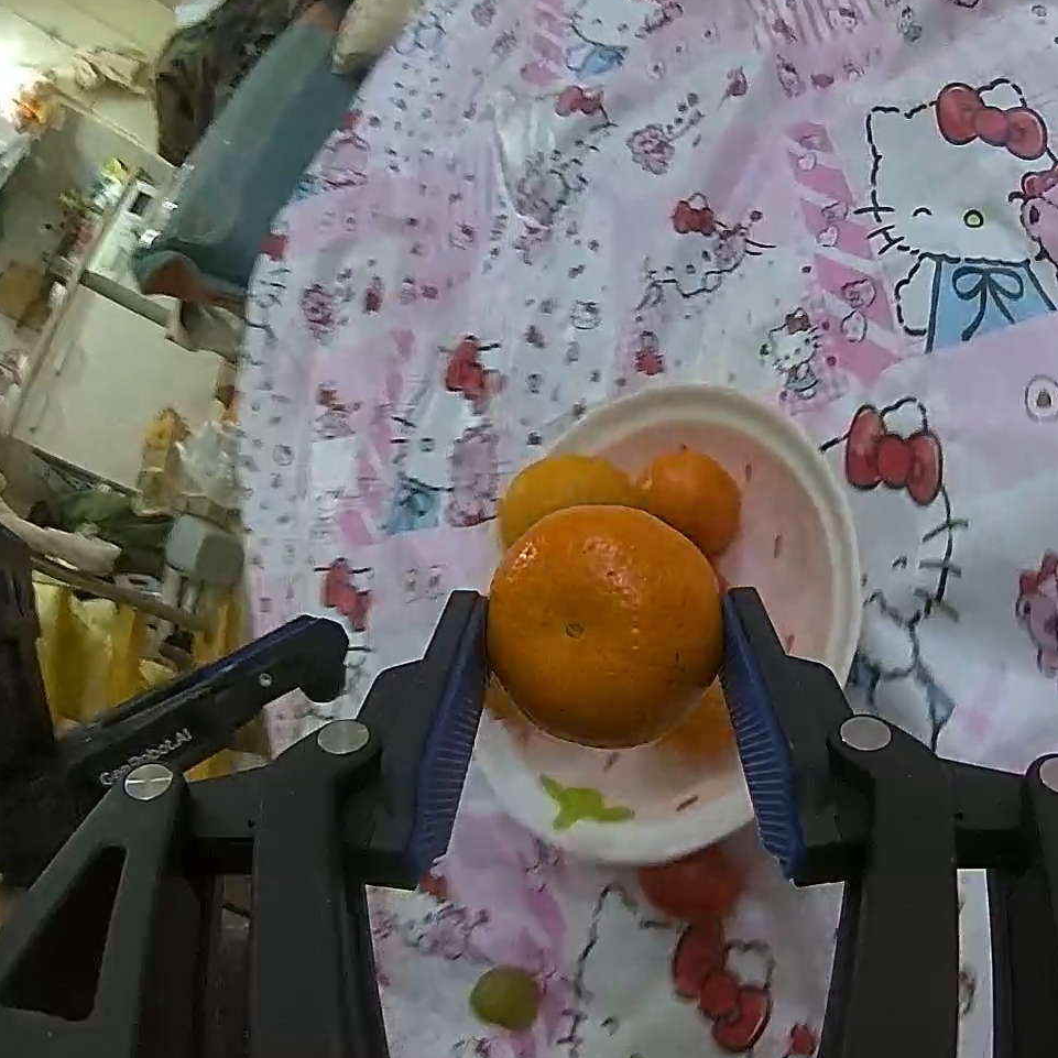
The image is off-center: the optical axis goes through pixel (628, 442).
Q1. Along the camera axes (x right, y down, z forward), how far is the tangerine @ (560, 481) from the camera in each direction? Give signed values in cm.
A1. [-1.8, 1.8, 27.9]

